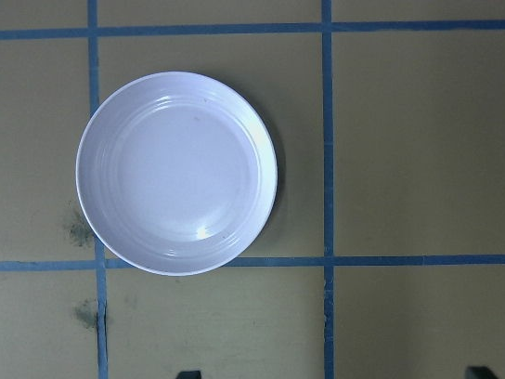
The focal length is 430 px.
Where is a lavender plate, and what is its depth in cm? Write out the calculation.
Location: (175, 173)
Edge pixels: (176, 71), (176, 275)
Size in pixels = 275 - 71 = 204 px
Physical size ≈ 20.0 cm
Depth = focal length · physical size / size in pixels = 430 · 20.0 / 204 = 42.2 cm
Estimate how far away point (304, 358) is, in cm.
45.4
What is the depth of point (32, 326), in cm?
45.7
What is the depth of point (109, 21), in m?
0.441
